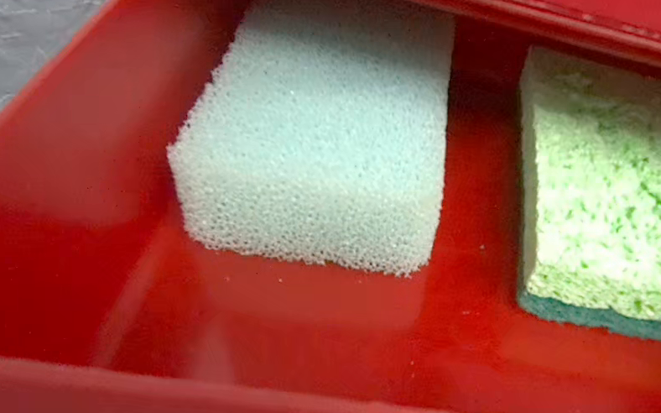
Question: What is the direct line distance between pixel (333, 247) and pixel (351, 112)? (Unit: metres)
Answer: 0.038 meters

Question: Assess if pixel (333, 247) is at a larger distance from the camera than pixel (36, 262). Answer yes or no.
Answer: Yes

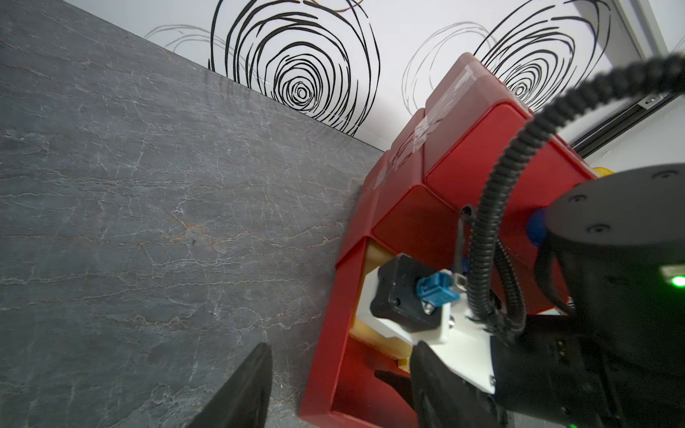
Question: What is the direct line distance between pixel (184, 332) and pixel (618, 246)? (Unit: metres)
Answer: 0.255 meters

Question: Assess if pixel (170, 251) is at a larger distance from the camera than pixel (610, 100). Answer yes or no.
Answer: Yes

